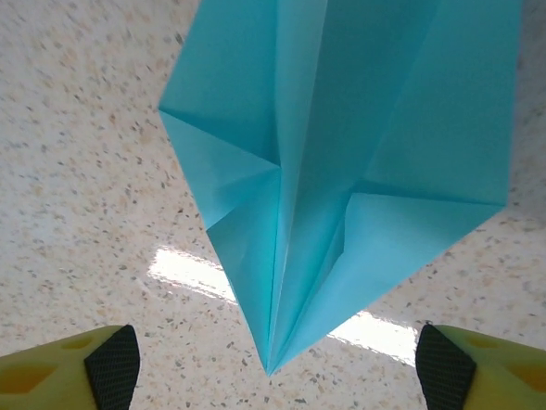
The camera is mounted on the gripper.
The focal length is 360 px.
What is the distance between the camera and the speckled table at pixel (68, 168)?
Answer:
0.193 meters
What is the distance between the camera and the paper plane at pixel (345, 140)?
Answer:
0.132 meters
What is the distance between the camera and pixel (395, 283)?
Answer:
0.146 meters
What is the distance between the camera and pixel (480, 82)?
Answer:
0.129 meters
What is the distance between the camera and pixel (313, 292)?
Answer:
0.154 meters
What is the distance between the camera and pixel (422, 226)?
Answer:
0.136 meters
